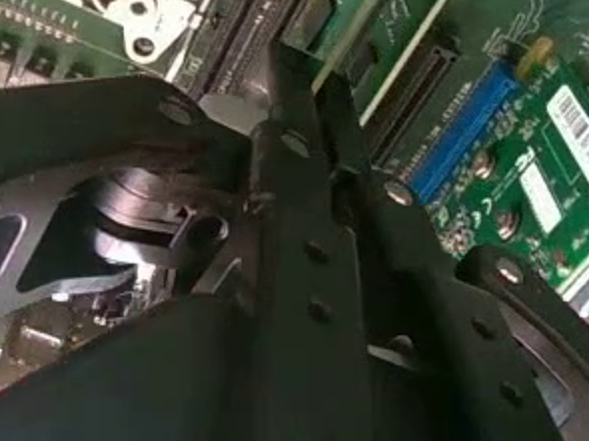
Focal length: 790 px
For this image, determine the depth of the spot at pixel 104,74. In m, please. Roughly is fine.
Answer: ~0.21 metres
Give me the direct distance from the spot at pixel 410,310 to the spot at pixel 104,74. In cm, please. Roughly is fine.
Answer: ~13 centimetres
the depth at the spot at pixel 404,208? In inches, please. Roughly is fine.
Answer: ~5 inches
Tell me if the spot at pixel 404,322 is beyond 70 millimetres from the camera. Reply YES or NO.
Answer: YES
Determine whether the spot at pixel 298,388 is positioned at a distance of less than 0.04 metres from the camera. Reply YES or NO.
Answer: NO
